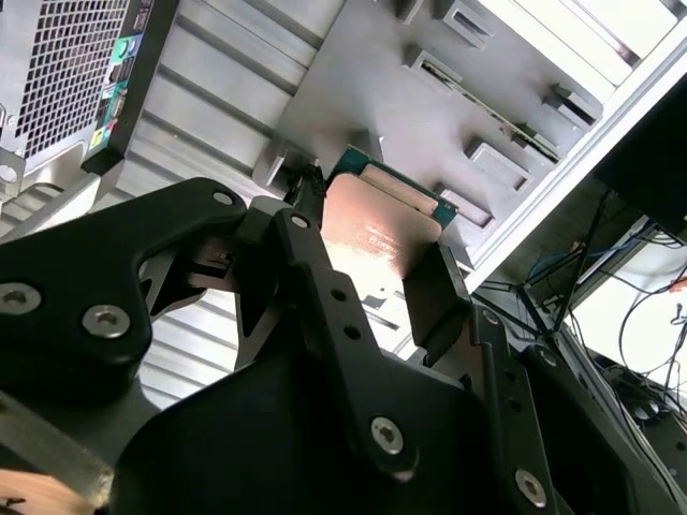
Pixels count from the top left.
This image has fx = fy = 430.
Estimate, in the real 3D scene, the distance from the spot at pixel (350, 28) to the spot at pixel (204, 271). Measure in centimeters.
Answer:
approximately 26.2 centimeters
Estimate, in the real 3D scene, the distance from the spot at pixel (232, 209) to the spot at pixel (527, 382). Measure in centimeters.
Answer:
approximately 8.1 centimeters
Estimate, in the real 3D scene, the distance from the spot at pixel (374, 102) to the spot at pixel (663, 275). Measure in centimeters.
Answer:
approximately 137.0 centimeters
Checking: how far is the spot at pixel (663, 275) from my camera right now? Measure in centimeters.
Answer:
approximately 128.9 centimeters
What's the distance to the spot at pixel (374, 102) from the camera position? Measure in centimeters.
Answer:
approximately 33.2 centimeters
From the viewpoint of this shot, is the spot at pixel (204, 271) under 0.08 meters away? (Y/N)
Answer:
N
